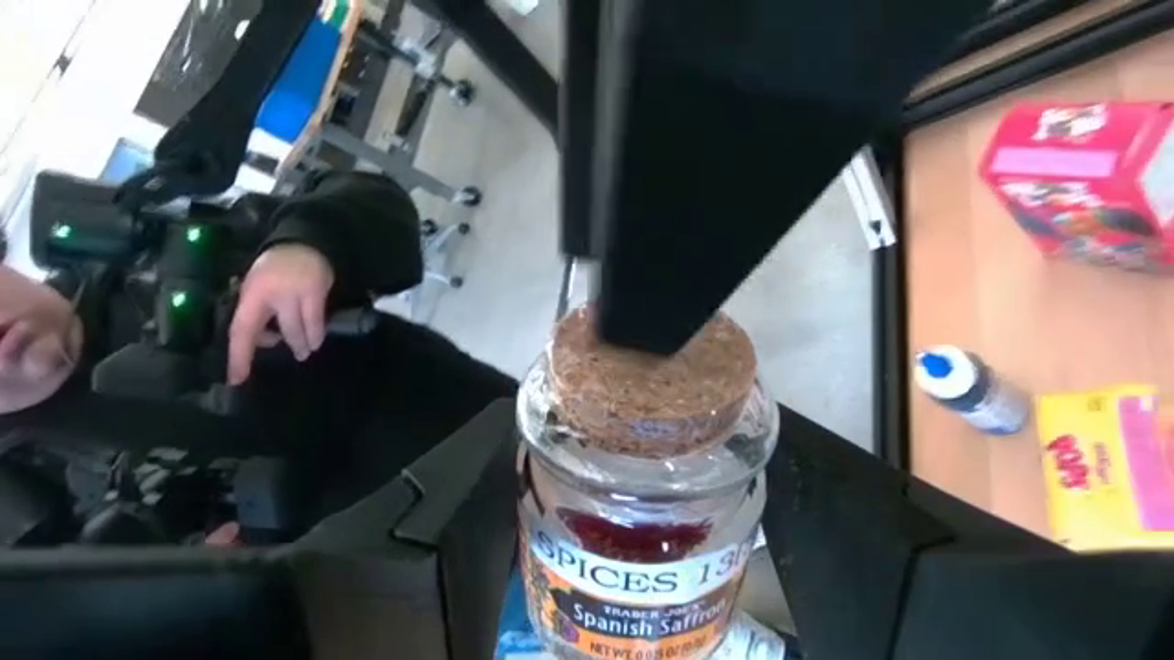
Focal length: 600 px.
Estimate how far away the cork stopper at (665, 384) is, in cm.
8.2
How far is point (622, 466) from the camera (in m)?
0.08
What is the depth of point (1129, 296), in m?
0.36
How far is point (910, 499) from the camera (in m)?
0.07
